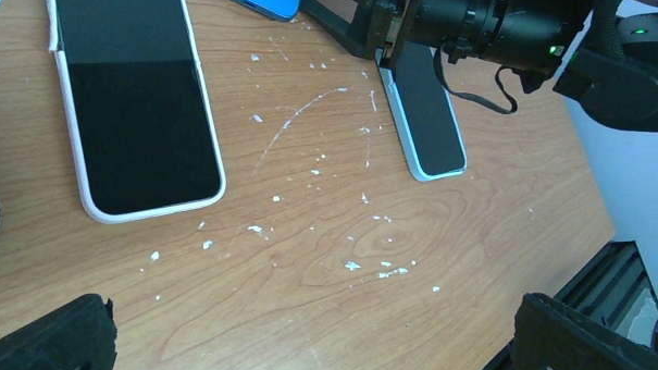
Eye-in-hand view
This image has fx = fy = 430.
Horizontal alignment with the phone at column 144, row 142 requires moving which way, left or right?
left
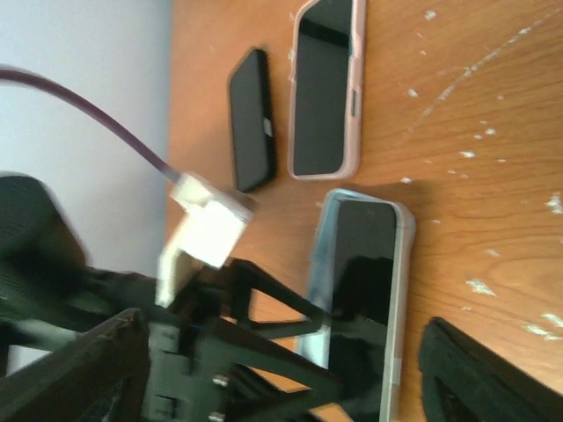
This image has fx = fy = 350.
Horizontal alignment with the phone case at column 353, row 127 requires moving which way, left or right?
right
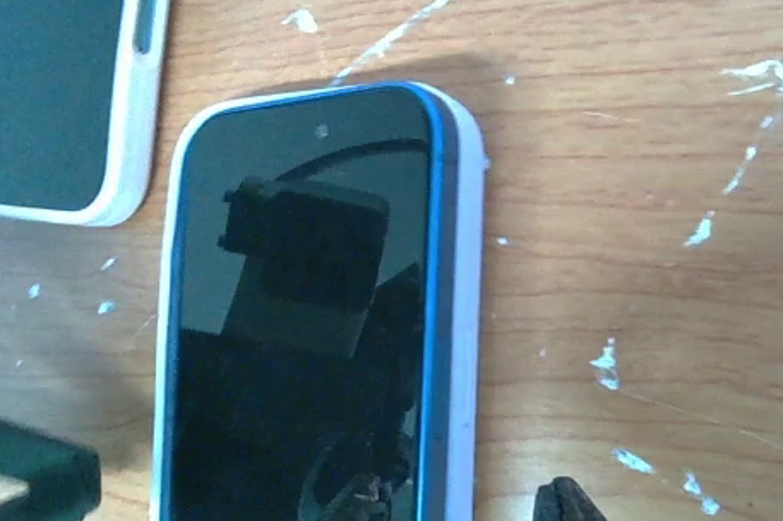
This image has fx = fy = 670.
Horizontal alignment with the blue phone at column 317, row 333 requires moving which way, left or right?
left
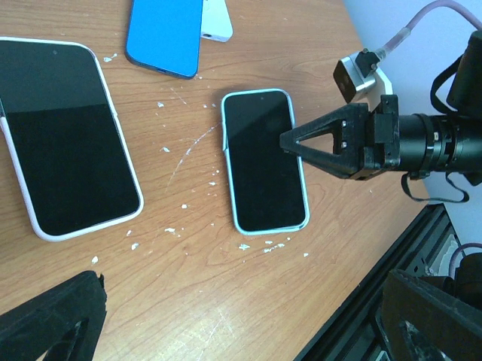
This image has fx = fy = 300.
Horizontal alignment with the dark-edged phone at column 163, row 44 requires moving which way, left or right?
left
